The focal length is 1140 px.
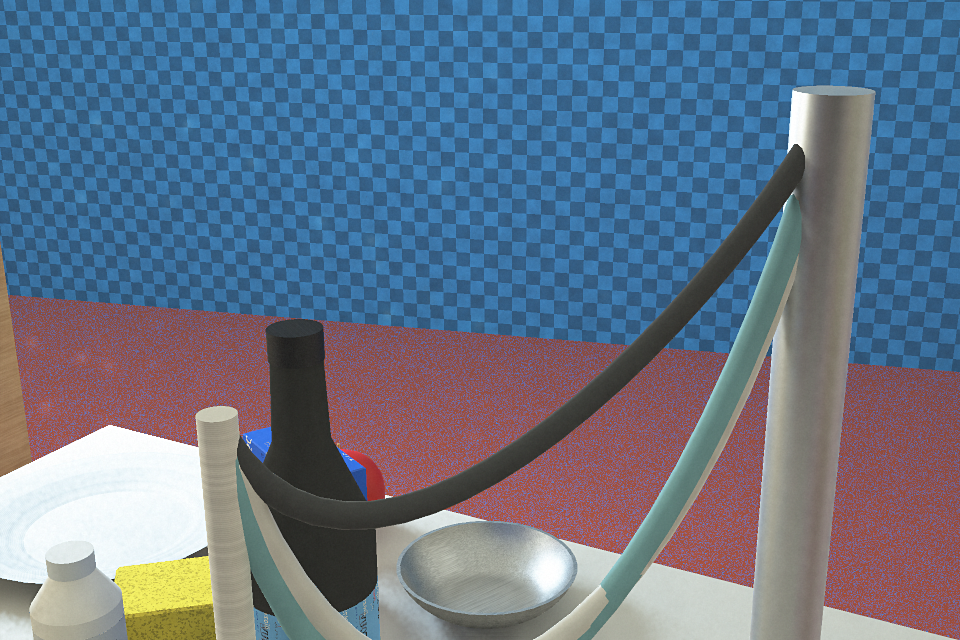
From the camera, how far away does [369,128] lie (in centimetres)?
401.5

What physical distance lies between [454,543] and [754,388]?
282.2 cm

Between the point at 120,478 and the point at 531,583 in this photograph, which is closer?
the point at 531,583

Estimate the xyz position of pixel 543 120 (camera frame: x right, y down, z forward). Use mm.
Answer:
(214, -672, 3844)

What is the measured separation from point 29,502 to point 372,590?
1.754 ft

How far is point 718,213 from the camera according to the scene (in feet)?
12.423

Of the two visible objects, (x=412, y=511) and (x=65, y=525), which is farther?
(x=65, y=525)

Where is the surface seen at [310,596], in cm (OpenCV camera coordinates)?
(-5.3, 8.6, 35.7)

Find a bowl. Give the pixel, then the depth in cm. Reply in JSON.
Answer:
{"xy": [486, 573], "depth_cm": 92.9}

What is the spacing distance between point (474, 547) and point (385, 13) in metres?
3.193

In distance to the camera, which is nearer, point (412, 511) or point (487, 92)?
point (412, 511)

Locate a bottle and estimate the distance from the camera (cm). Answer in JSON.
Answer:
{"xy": [77, 598], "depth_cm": 72.8}

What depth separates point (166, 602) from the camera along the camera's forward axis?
2.714 ft

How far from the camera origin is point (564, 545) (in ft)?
2.988

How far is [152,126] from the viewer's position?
4.235m

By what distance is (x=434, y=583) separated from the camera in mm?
907

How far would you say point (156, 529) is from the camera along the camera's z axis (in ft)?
3.288

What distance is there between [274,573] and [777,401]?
18.8 cm

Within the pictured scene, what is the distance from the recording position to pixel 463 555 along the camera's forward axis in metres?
0.937
